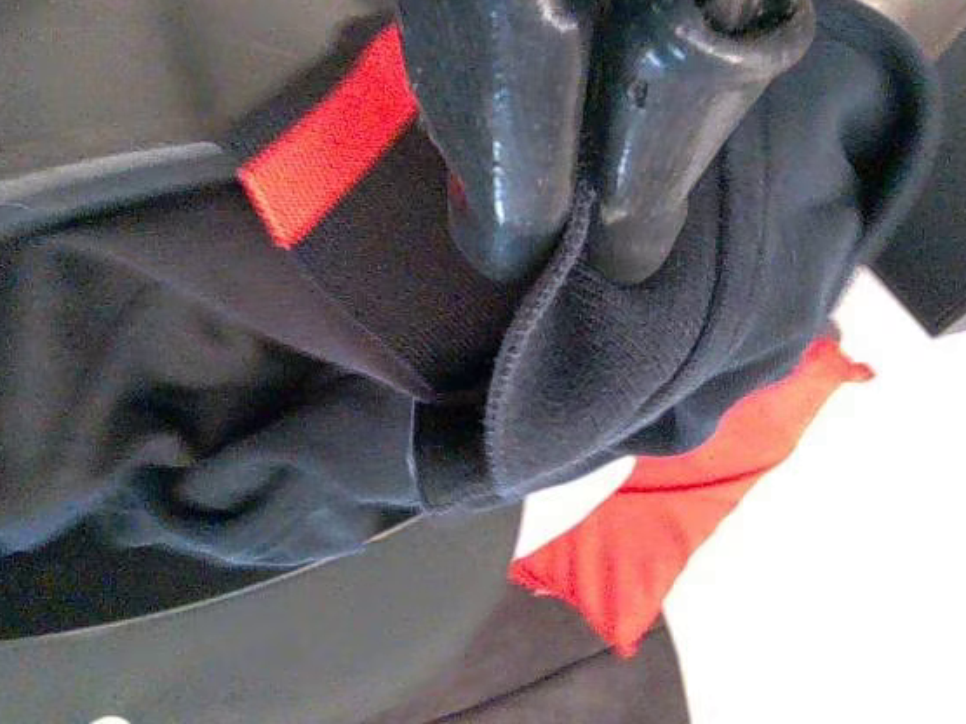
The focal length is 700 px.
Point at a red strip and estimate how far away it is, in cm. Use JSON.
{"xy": [322, 150], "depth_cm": 10.2}
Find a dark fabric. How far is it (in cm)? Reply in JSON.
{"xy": [660, 359], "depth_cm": 10.1}
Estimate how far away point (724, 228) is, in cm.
10.8
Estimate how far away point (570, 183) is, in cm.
7.3
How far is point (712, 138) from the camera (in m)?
0.07
